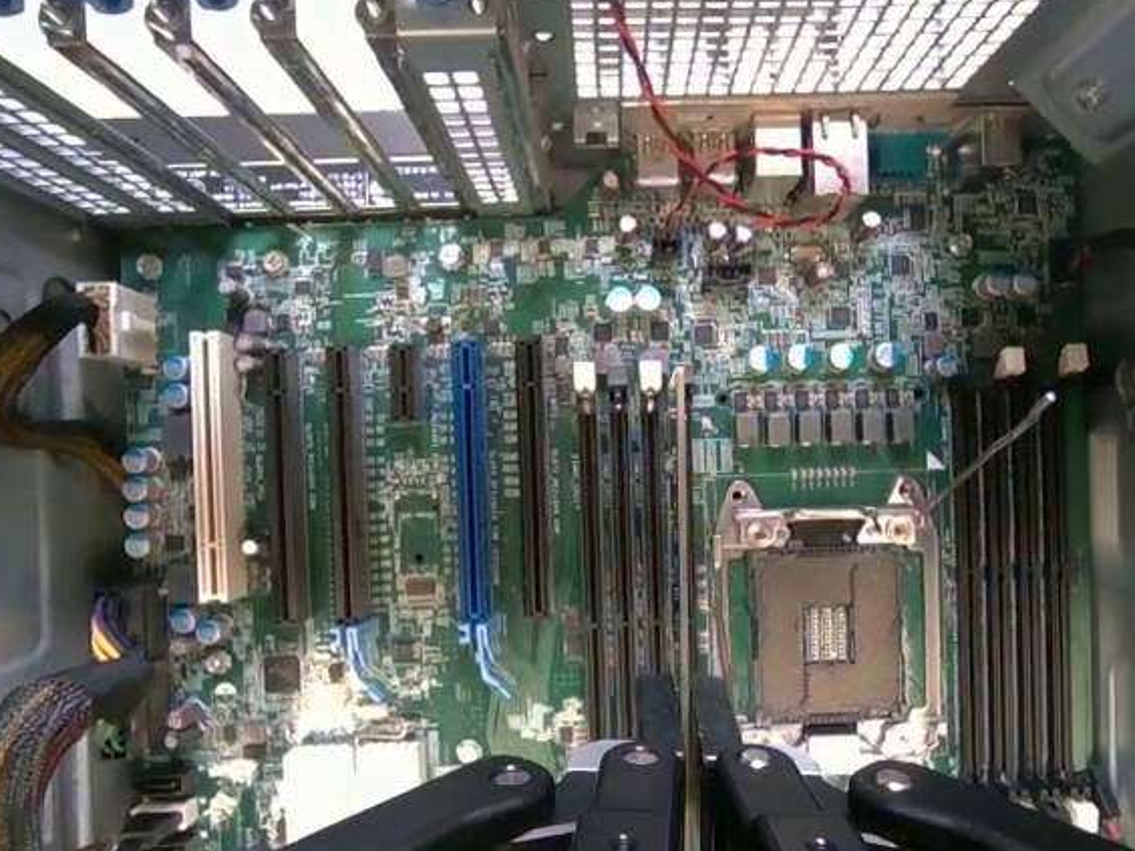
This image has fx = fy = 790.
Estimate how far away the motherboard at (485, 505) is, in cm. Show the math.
True span ≈ 31.8 cm
Edges: (129, 537), (1084, 454)
Span in pixels = sqrt((1084 - 129)^2 + (537 - 454)^2) = 959 px
Depth = focal length * true span / span in pixels = 790 * 31.8 / 959 = 26.2 cm
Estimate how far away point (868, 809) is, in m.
0.098
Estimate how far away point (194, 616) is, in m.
0.257
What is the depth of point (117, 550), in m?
0.263
